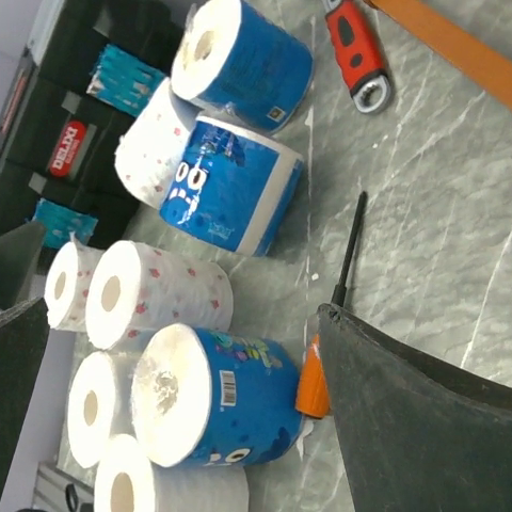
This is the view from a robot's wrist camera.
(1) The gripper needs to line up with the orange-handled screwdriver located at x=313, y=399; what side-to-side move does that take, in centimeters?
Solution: Right 9.4 centimeters.
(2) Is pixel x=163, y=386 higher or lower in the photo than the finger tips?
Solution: Lower.
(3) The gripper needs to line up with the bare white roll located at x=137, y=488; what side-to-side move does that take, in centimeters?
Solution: Left 4.3 centimeters.
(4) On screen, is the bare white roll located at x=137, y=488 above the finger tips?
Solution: No.
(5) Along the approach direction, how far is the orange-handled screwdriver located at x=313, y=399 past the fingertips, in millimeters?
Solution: 60 millimeters.
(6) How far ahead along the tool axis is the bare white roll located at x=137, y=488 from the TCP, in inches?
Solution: 0.5 inches.
